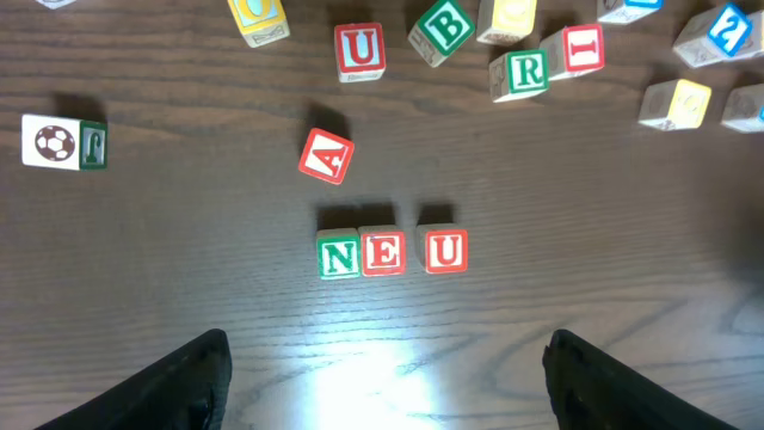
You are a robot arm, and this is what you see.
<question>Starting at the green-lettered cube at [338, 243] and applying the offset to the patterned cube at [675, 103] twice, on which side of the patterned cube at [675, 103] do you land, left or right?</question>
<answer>Right</answer>
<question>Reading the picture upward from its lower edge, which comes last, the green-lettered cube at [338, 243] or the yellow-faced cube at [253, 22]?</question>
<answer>The yellow-faced cube</answer>
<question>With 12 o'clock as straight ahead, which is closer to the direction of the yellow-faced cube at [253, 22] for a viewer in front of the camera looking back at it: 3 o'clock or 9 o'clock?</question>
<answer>3 o'clock</answer>
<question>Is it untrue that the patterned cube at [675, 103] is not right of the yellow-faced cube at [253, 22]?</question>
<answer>Yes</answer>
